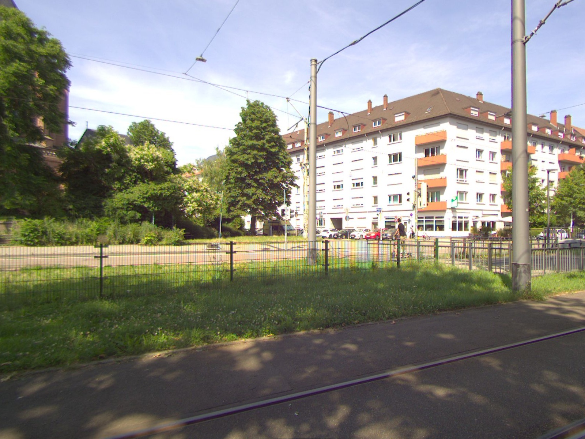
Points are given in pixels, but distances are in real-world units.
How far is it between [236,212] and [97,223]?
55.3 ft

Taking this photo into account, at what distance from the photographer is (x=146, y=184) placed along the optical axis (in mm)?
30716

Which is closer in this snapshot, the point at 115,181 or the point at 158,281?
the point at 158,281

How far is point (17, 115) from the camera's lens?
91.9 feet

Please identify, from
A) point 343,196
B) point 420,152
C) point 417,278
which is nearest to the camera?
point 417,278

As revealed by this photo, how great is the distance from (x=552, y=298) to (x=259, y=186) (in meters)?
37.1

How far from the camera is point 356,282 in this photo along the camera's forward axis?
8.22 meters

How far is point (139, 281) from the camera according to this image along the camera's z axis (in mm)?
8876

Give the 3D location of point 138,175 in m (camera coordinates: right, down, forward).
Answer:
(-13.71, -3.78, 32.91)

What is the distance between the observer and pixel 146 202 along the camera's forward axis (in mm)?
31266

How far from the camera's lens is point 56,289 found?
720 cm

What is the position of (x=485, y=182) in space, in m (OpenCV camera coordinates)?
(26.97, -4.94, 49.06)

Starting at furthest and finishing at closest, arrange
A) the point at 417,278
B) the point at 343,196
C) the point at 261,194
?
the point at 343,196, the point at 261,194, the point at 417,278

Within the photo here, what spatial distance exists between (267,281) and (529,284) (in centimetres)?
615

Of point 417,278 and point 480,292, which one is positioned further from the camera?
point 417,278

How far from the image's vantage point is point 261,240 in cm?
3213

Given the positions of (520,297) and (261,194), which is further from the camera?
(261,194)

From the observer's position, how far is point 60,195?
31157 millimetres

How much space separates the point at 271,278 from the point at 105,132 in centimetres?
2760

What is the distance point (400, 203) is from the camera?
5047 cm

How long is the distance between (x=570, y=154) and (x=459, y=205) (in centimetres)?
2901

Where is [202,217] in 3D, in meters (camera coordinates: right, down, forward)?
(-10.42, -0.19, 42.63)

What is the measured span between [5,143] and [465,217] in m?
48.4
